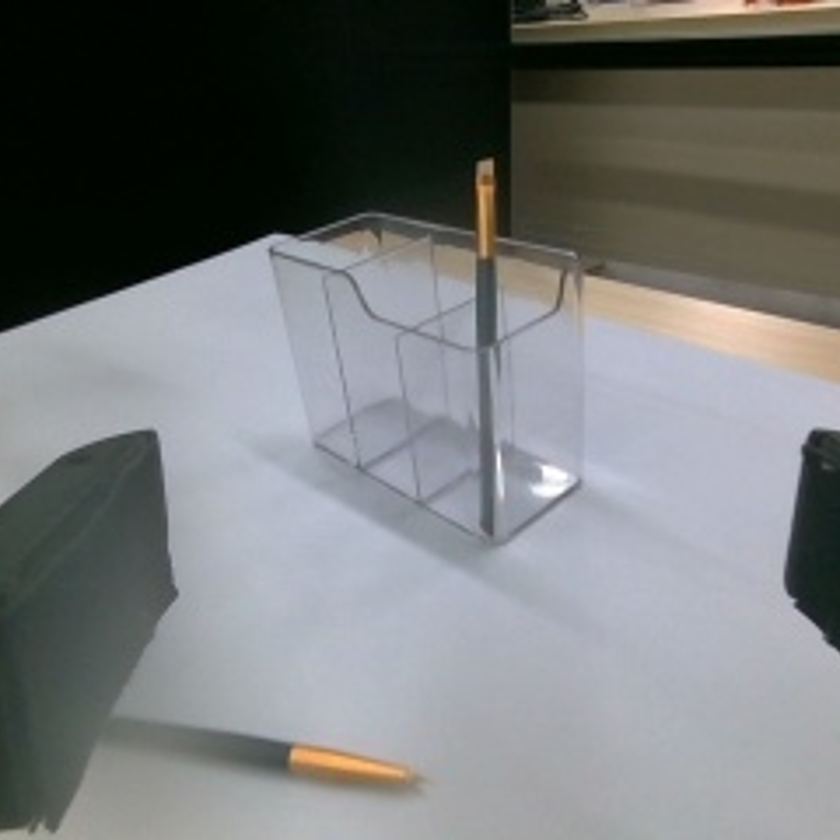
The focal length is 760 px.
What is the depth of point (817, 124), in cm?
127.6
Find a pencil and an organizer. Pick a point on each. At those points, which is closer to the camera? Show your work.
Pencil: at (316, 761), depth ≈ 21.5 cm
Organizer: at (372, 274), depth ≈ 31.9 cm
Compare the depths: 21.5 < 31.9
Closer: pencil
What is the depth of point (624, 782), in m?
0.204
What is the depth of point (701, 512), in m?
0.296
